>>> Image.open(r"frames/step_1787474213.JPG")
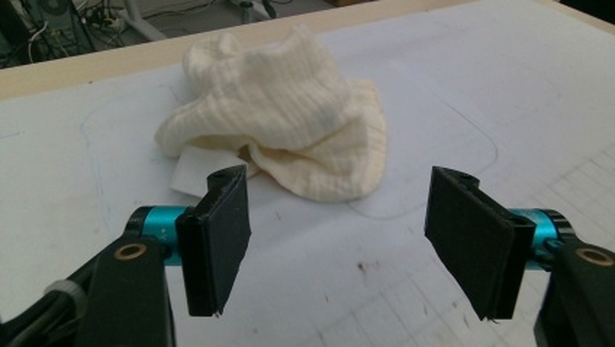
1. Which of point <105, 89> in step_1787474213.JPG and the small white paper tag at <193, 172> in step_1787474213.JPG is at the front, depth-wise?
The nearer one is the small white paper tag at <193, 172> in step_1787474213.JPG.
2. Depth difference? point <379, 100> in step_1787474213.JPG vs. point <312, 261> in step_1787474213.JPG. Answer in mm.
It's 100mm farther away.
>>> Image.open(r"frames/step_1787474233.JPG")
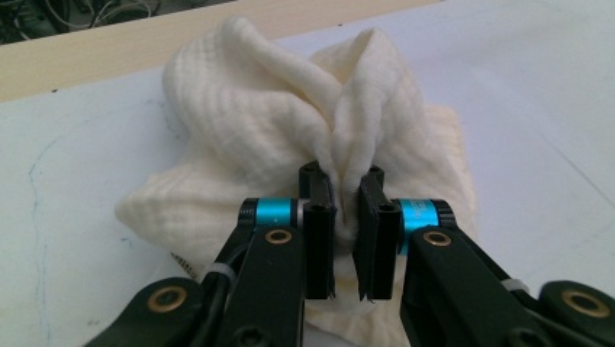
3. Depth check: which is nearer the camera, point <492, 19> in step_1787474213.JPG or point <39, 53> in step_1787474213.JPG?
The nearer one is point <492, 19> in step_1787474213.JPG.
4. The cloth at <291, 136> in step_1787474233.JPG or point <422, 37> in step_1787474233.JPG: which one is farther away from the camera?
Point <422, 37> in step_1787474233.JPG.
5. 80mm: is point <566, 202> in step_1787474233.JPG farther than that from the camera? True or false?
true
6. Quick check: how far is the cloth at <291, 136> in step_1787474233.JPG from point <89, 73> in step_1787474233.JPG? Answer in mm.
~178mm
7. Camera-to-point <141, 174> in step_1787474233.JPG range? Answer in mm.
The depth is 168mm.
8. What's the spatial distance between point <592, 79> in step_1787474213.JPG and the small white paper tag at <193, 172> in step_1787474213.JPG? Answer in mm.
414mm or so.
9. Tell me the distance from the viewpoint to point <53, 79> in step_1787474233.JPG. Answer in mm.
Approximately 203mm.
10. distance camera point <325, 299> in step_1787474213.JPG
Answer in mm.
Maybe 164mm.
